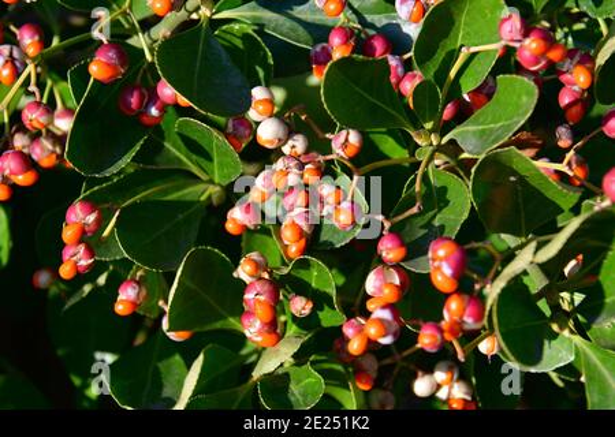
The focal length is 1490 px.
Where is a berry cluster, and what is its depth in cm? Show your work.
Position in the image: (290, 176)
Edges: (252, 90), (305, 250)
Span in pixels = sqrt((305 - 252)^2 + (250 - 90)^2) = 169 px
True span ≈ 4.7 cm
Distance from the camera = focal length * true span / span in pixels = 1490 * 4.7 / 169 = 41.4 cm
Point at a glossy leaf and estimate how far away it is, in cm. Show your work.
Position in the image: (517, 193)
Edges: (472, 178), (566, 209)
Span in pixels = sqrt((566 - 472)^2 + (209 - 178)^2) = 99 px
True span ≈ 2.7 cm
Distance from the camera = focal length * true span / span in pixels = 1490 * 2.7 / 99 = 40.6 cm
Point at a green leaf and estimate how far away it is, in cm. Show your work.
Position in the image: (105, 127)
Edges: (90, 175), (130, 48)
Span in pixels = sqrt((130 - 90)^2 + (175 - 48)^2) = 133 px
True span ≈ 3.8 cm
Distance from the camera = focal length * true span / span in pixels = 1490 * 3.8 / 133 = 42.6 cm
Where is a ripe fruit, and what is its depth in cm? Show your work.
Position in the image: (108, 63)
Edges: (96, 79), (120, 45)
Span in pixels = sqrt((120 - 96)^2 + (79 - 45)^2) = 42 px
True span ≈ 1.2 cm
Distance from the camera = focal length * true span / span in pixels = 1490 * 1.2 / 42 = 42.6 cm
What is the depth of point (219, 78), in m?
0.419
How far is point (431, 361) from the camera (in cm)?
46.3
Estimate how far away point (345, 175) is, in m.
0.418
